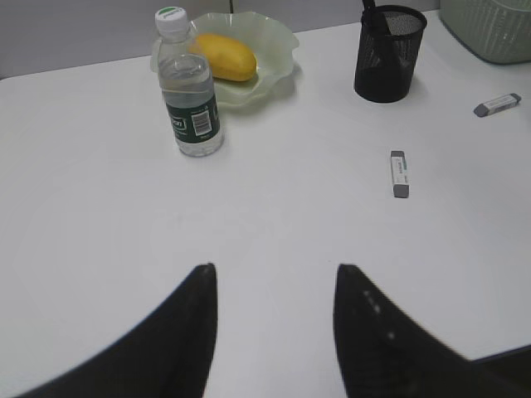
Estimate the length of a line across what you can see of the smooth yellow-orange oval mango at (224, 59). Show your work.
Actual size ≈ 5.8 cm
Endpoints: (221, 78), (229, 38)
Size in the image = √((229 − 221)² + (78 − 38)²) = 41 px
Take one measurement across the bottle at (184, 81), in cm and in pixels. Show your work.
Actual size ≈ 5.5 cm
Endpoints: (160, 86), (212, 76)
Size in the image = √((212 − 160)² + (86 − 76)²) = 53 px
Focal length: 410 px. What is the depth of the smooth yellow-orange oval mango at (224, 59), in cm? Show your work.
Depth = focal length × actual size ÷ size in the image = 410 × 5.8 ÷ 41 = 58.0 cm
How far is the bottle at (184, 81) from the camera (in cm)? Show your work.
Depth = focal length × actual size ÷ size in the image = 410 × 5.5 ÷ 53 = 42.5 cm
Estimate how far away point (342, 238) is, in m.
0.418
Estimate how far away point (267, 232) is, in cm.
42.8
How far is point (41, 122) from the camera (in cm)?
57.2
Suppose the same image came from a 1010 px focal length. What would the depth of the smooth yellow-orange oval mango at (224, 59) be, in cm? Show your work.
Depth = focal length × actual size ÷ size in the image = 1010 × 5.8 ÷ 41 = 142.9 cm
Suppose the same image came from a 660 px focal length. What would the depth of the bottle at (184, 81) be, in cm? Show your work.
Depth = focal length × actual size ÷ size in the image = 660 × 5.5 ÷ 53 = 68.5 cm
